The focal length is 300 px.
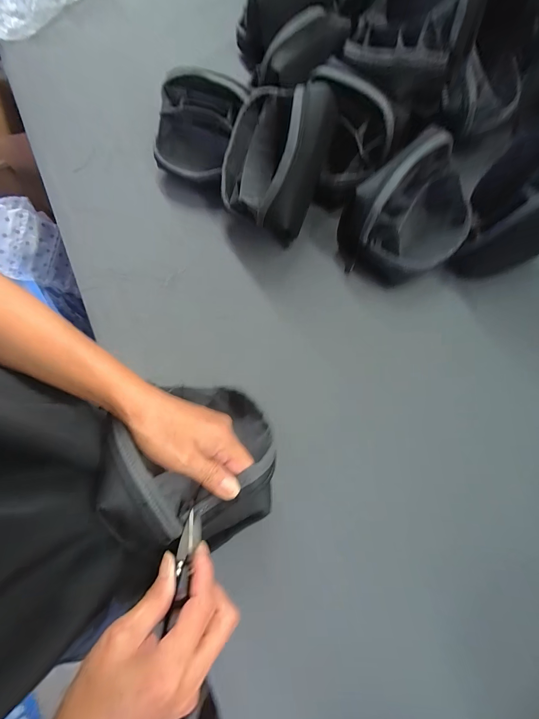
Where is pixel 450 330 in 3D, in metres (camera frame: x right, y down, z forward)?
(0.280, -0.045, 0.469)

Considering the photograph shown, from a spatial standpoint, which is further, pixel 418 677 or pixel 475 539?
pixel 475 539

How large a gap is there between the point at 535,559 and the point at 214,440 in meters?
0.511

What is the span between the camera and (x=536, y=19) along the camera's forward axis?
459mm

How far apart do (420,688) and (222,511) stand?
0.346m

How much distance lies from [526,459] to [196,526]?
1.677ft

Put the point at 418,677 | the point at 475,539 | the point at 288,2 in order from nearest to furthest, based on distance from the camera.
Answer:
1. the point at 418,677
2. the point at 475,539
3. the point at 288,2

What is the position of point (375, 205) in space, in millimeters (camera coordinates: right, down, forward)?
(127, -185, 367)

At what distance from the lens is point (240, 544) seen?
18.26 inches

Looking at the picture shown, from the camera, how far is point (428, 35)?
385 mm

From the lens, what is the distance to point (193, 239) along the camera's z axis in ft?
1.647

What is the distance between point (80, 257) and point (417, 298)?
53.7 cm

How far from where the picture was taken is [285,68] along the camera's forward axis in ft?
1.501

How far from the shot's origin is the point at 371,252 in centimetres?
41.6

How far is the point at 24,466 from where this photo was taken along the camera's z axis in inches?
7.28

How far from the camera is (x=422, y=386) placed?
0.510 metres

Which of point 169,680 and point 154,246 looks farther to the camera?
point 154,246

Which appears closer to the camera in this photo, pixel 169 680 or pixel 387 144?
pixel 169 680

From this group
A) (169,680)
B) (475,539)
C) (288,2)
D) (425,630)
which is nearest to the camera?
(169,680)

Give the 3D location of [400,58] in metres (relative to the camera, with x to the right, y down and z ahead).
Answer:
(0.167, -0.384, 0.395)

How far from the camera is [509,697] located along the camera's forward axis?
1.076ft

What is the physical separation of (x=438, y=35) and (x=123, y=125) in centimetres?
85.5

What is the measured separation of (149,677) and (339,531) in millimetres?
373
